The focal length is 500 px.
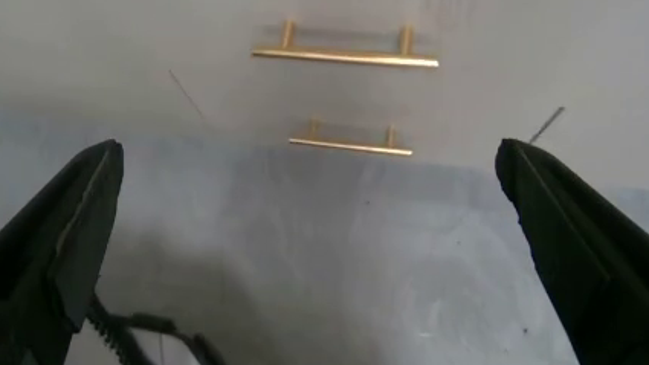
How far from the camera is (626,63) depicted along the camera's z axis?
0.442m

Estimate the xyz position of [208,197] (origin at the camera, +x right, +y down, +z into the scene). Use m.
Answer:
(-0.196, 0.025, 0.828)

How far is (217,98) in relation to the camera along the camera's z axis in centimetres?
60.3

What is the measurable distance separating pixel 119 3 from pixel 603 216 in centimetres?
42.7

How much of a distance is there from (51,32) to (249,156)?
0.406m

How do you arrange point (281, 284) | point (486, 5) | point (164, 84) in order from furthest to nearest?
point (281, 284) > point (164, 84) > point (486, 5)

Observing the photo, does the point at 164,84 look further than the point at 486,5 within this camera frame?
Yes

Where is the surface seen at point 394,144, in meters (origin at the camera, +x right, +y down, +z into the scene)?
(0.092, -0.052, 0.678)

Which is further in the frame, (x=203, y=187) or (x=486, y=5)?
(x=203, y=187)

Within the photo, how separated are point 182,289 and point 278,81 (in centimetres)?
41.6

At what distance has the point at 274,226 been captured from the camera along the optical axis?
808mm

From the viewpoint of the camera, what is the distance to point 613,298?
0.300 ft

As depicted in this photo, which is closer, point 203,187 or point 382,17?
point 382,17

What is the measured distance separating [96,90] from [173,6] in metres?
0.262

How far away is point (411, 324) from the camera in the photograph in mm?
760

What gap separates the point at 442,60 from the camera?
0.465 m

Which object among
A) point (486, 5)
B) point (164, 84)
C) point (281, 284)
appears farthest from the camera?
point (281, 284)

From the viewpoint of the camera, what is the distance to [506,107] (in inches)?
21.41

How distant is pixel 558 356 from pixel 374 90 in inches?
18.93

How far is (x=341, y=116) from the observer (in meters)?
0.615

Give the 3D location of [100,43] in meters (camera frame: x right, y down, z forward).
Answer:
(-0.233, -0.144, 0.494)

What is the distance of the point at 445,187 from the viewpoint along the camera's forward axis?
81.4 cm

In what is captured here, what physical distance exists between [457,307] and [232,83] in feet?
1.534
